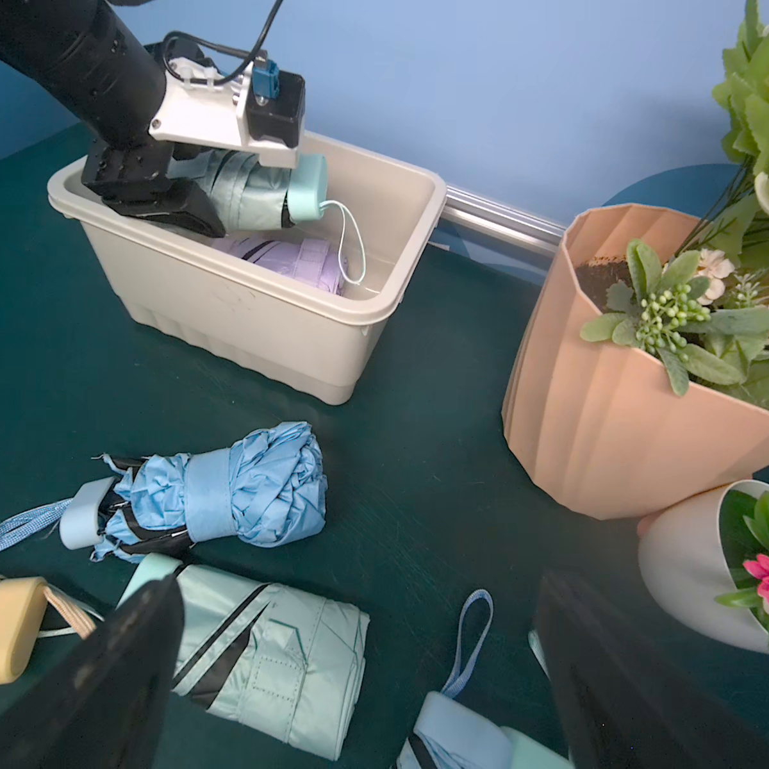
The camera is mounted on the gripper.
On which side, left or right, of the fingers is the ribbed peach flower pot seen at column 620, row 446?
right
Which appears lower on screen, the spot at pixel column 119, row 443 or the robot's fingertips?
the robot's fingertips
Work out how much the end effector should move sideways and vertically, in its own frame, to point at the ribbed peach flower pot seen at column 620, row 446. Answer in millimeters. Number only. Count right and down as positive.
(181, 89)
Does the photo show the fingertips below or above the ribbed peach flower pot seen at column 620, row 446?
below
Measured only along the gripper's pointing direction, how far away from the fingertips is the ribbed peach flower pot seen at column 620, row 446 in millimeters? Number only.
179
